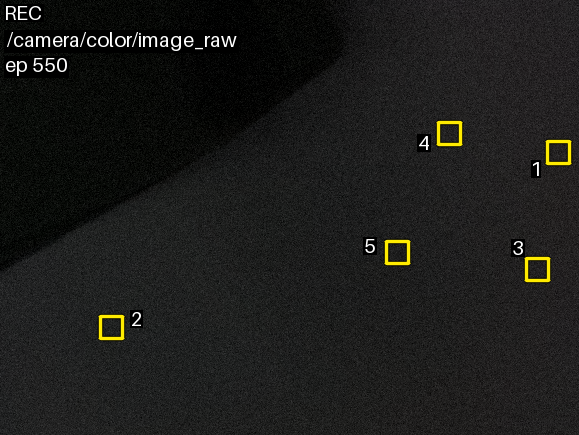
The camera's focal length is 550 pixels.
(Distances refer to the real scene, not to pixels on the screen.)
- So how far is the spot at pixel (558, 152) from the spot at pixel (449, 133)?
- ~37 millimeters
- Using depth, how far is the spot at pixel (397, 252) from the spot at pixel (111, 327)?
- ~201 millimeters
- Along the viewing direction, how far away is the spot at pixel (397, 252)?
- ~239 millimeters
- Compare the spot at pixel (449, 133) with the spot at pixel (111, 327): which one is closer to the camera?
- The spot at pixel (449, 133)
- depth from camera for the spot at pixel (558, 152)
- ~194 millimeters
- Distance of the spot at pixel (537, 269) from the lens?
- ~217 millimeters
